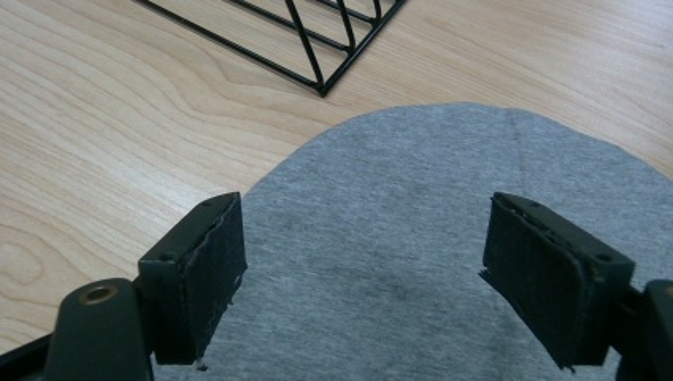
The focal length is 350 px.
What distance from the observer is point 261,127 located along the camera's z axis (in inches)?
6.61

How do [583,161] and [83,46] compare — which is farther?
[83,46]

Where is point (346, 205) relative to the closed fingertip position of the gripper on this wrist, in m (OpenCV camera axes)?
(-0.004, -0.002, 0.034)

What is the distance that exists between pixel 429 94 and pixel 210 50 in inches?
4.84

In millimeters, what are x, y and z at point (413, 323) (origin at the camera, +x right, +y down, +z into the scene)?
(29, 49, 127)

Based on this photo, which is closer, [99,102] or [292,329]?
[292,329]

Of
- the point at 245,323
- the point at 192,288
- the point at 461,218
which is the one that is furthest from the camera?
the point at 461,218

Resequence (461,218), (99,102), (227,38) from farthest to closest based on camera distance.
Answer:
(227,38) → (99,102) → (461,218)

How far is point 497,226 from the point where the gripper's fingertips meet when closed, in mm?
40

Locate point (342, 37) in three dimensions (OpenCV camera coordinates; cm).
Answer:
(0.4, -9.0, 20.1)

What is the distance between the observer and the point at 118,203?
14.5 cm

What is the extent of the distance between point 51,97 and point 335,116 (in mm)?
141

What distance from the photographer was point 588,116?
0.609 feet

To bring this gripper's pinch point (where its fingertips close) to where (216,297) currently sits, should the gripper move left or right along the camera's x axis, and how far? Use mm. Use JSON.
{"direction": "left", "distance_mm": 37}

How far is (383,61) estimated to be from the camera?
19.4 centimetres

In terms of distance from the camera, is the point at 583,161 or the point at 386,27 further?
the point at 386,27

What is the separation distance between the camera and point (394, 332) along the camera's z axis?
4.94 inches

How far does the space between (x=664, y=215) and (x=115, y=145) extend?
24.8cm

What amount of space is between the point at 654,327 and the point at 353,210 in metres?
0.10

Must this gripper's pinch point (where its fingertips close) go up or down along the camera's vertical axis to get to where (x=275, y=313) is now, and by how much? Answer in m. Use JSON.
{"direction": "down", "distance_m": 0.037}

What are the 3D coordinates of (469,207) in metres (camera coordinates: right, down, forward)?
(0.058, 0.007, 0.149)

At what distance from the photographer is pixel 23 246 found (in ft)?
0.44

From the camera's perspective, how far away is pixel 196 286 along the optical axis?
2.76 inches

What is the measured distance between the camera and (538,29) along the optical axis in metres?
0.22

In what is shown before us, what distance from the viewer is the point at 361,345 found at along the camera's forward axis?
0.404ft

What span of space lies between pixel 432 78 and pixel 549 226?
0.14 meters

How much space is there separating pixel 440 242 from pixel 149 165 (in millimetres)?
132
